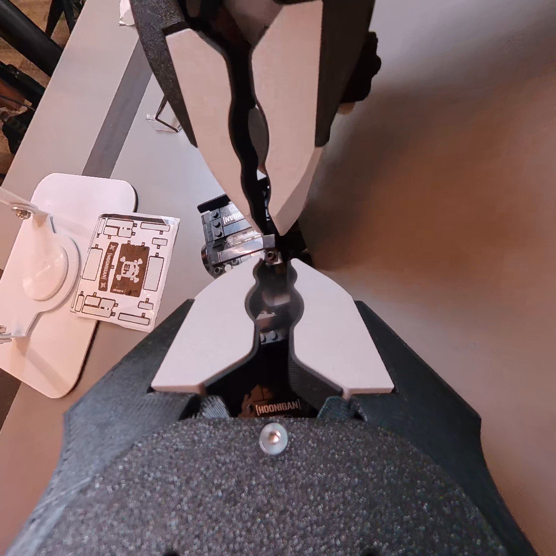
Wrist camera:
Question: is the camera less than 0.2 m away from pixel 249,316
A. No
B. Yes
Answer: B

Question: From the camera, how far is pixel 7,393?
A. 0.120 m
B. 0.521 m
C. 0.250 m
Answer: C

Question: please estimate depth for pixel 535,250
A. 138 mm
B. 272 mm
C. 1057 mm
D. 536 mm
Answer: A

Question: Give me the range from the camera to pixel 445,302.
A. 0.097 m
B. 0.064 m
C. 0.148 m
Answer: C

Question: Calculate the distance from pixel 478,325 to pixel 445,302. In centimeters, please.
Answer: 2.1 cm

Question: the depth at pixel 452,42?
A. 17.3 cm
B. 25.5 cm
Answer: A

